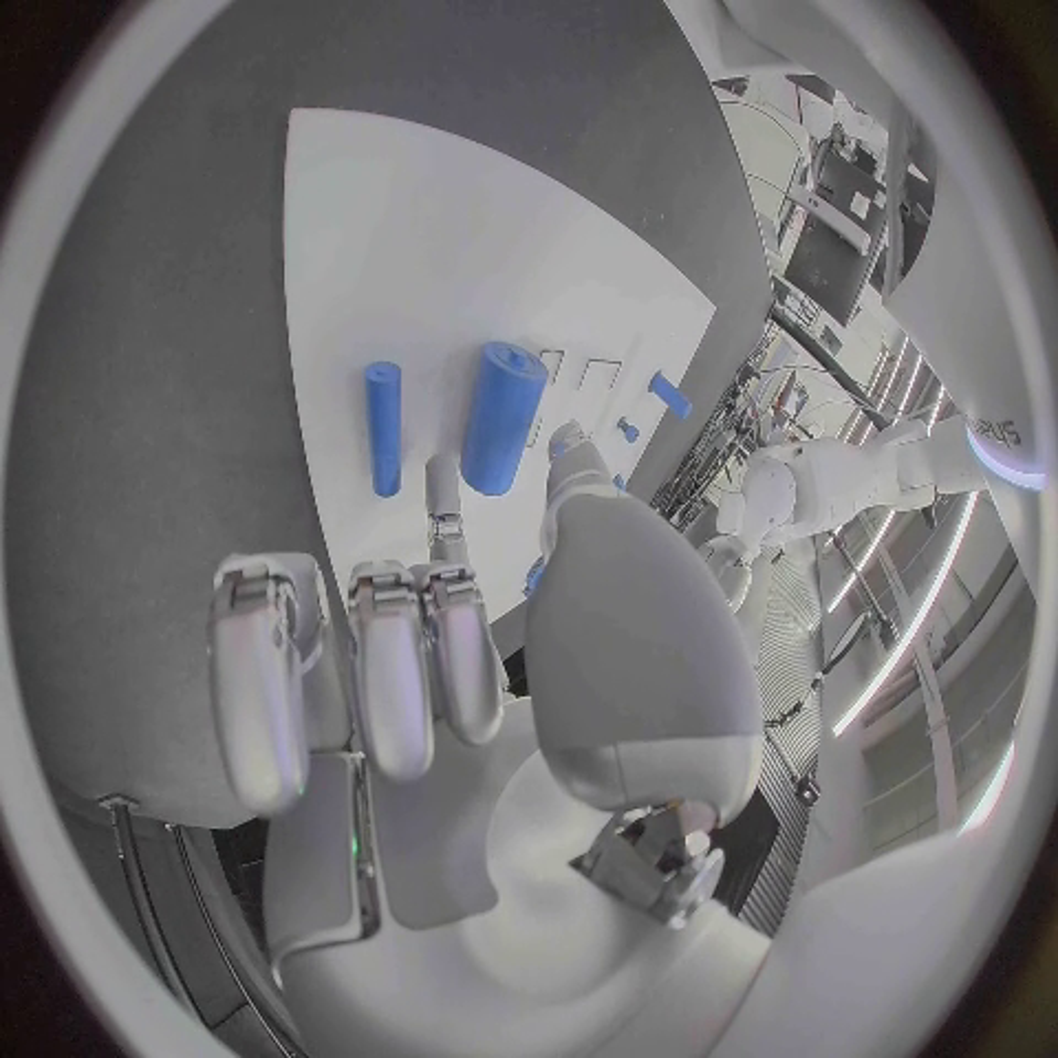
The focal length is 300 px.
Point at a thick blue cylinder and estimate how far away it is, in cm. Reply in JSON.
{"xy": [508, 386], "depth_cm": 12.5}
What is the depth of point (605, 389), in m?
0.195
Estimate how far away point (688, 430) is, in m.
0.510
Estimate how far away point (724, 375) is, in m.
0.466
